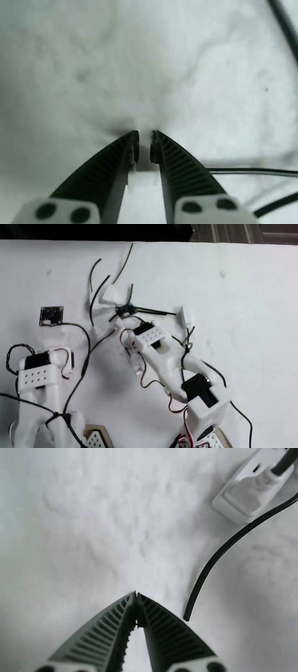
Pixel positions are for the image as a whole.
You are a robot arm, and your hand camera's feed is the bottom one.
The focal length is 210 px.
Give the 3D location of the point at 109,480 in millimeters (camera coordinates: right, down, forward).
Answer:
(-31, -61, 164)

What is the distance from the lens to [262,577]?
0.161 meters

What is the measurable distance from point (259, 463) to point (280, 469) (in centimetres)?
4.9

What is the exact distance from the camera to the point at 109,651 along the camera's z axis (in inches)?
3.24

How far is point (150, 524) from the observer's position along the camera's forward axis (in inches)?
6.46

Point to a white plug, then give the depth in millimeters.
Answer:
(246, 491), 122 millimeters

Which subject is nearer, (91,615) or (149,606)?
(149,606)

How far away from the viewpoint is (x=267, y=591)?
16.2cm

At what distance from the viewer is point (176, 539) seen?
164mm

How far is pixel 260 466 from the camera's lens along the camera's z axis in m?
0.138

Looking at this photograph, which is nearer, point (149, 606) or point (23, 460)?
point (149, 606)

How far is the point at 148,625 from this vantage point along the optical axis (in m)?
0.100

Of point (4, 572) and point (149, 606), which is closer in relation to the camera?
point (149, 606)

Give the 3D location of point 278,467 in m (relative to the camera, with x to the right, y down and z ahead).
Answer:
(0.059, -0.042, 0.097)

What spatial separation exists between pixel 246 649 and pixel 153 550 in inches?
4.20

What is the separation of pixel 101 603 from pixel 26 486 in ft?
0.361

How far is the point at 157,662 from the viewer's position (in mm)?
83

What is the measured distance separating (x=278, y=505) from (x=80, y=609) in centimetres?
17.3
